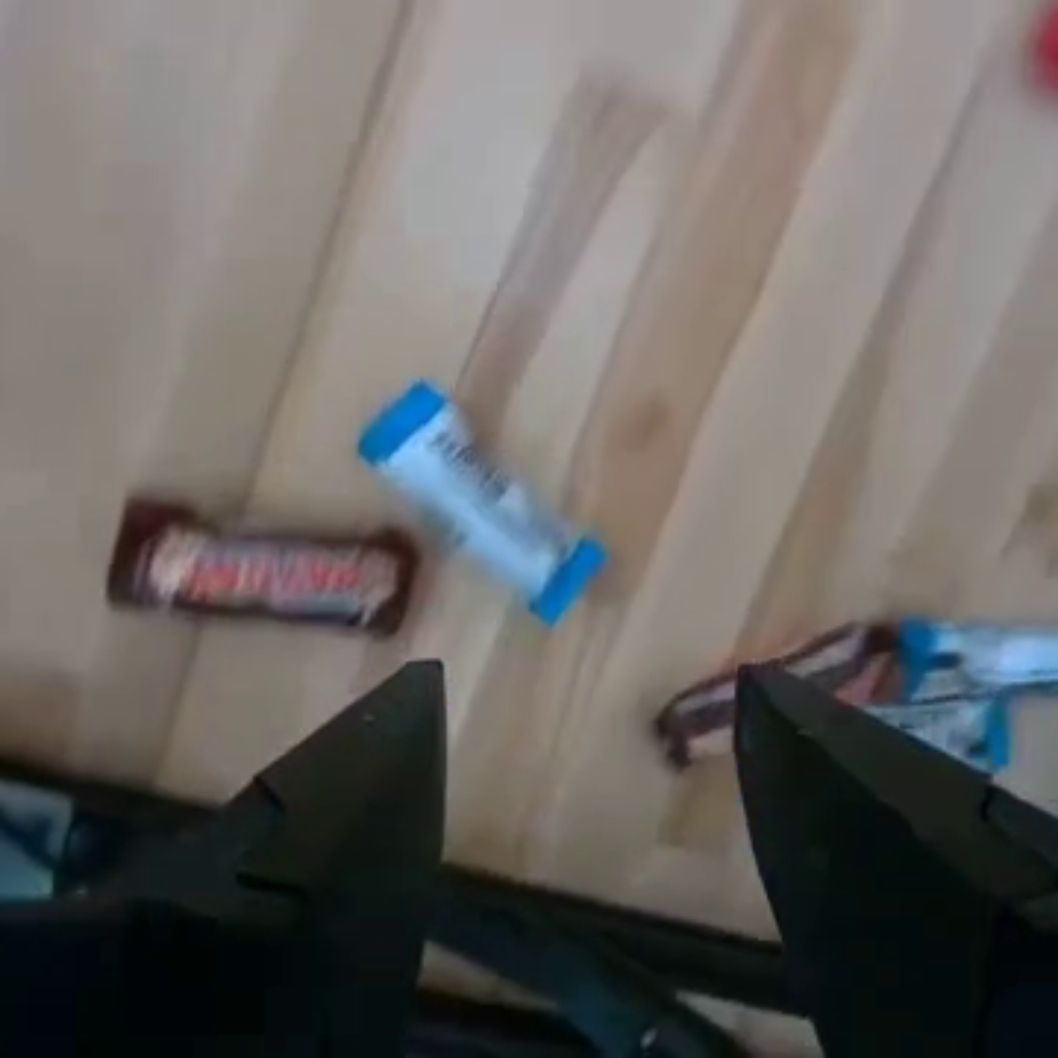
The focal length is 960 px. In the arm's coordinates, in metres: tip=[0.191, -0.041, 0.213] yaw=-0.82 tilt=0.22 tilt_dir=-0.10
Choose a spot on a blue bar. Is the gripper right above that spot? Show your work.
Blue bar: at (477, 506)
Spot straight below the gripper: (436, 471)
Offset right in the image: about 0.013 m
Offset up in the image: about -0.011 m
Image right, in the arm's axes = (cos(yaw), sin(yaw)) = (cos(-0.82), sin(-0.82)) = (0.682, -0.731)
Image up, in the arm's axes = (-sin(yaw), cos(yaw)) = (0.731, 0.682)
Move = offset right * image right + offset up * image up = 0.013 * (0.682, -0.731) + (-0.011) * (0.731, 0.682) = (0.001, -0.017) m
Goal = tip + move = (0.191, -0.041) + (0.001, -0.017) = (0.192, -0.058) m
Distance to move = sqrt(0.001^2 + (-0.017)^2) = 0.017 m
Lined up (within 0.02 m)? 0.017 < 0.02, so yes
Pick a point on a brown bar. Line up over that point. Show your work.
Brown bar: at (265, 571)
Spot straight below the gripper: (436, 471)
Offset right in the image: about -0.055 m
Offset up in the image: about -0.029 m
Image right, in the arm's axes = (cos(yaw), sin(yaw)) = (cos(-0.82), sin(-0.82)) = (0.682, -0.731)
Image up, in the arm's axes = (-sin(yaw), cos(yaw)) = (0.731, 0.682)
Move = offset right * image right + offset up * image up = -0.055 * (0.682, -0.731) + (-0.029) * (0.731, 0.682) = (-0.059, 0.020) m
Goal = tip + move = (0.191, -0.041) + (-0.059, 0.020) = (0.132, -0.021) m
Distance to move = sqrt((-0.059)^2 + 0.020^2) = 0.062 m
Lined up before the move (within 0.02 m)? 0.062 >= 0.02, so no
